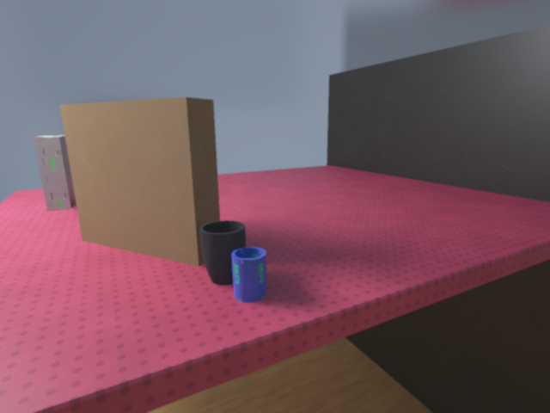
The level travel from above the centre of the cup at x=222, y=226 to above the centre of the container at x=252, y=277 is 1.8 in.
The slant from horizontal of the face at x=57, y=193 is 90 deg.
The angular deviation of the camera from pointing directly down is 76 deg.
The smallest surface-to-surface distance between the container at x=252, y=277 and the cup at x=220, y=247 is 0.2 in.
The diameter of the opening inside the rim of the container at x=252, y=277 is 1.1 in.
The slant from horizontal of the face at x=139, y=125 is 90 deg.
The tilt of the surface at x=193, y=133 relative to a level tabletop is 90 deg.
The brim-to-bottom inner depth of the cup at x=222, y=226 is 2.1 in.
